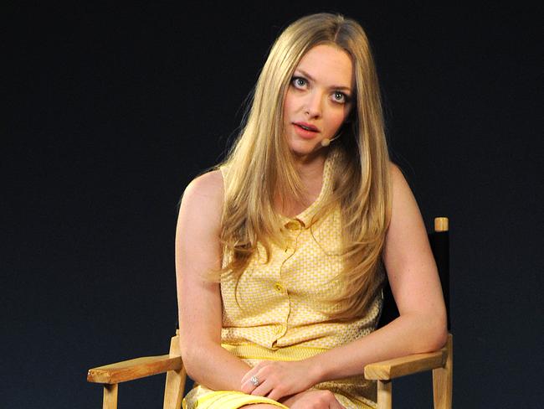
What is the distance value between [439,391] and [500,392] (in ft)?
4.79

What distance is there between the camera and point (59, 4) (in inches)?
282

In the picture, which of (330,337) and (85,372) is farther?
(85,372)

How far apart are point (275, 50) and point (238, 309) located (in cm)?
66

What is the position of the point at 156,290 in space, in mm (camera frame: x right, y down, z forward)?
(-412, 305, 7199)

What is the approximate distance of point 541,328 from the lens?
6.50 meters

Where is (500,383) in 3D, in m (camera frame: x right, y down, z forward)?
(0.74, 0.58, 6.59)

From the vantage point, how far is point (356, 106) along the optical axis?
4.93 metres

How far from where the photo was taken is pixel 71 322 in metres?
7.27

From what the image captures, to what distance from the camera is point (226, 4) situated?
698 cm

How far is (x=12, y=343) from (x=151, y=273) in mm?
570

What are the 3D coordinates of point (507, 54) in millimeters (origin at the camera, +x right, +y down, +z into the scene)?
(757, -480, 6496)

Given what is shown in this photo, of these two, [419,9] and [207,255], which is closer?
[207,255]

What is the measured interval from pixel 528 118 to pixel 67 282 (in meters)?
1.83

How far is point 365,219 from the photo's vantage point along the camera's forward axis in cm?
490

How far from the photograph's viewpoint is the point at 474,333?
6.62 metres

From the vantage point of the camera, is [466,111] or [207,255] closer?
[207,255]

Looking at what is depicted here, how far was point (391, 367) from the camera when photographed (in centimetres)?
435

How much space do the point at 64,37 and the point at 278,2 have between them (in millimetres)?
809

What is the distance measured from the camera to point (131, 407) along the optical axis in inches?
288

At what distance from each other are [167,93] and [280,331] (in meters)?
2.30
